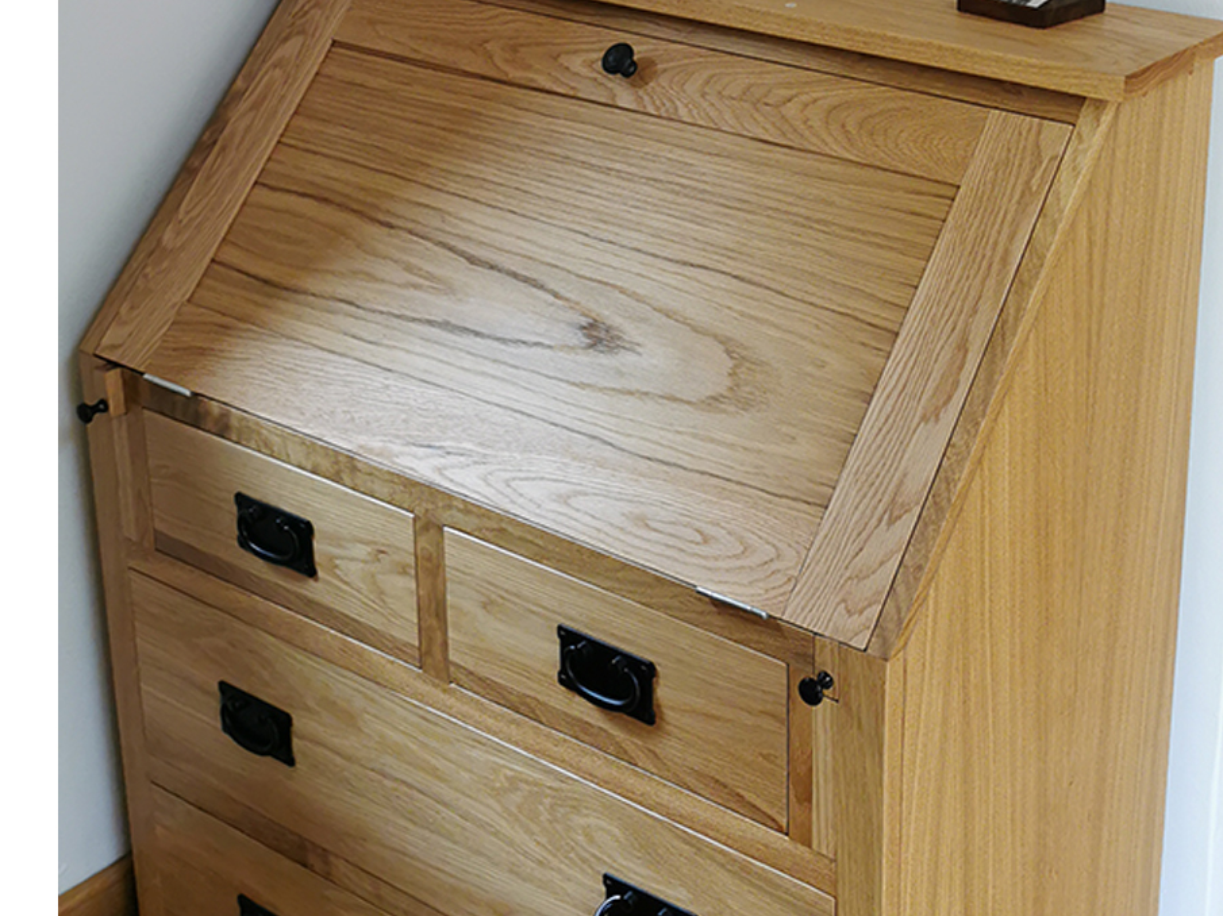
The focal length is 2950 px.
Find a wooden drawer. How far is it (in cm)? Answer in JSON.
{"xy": [496, 841], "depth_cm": 261.5}
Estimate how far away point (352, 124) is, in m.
2.720
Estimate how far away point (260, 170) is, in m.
2.757
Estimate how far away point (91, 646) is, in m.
2.975
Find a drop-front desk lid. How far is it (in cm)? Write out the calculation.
Position in the image: (614, 253)
Edges: (160, 212), (1003, 285)
Size in the image = √((1003 - 160)² + (285 - 212)²) = 846 px
Actual size ≈ 72.1 cm
Distance = focal length × actual size / size in the image = 2950 × 72.1 / 846 = 251.4 cm
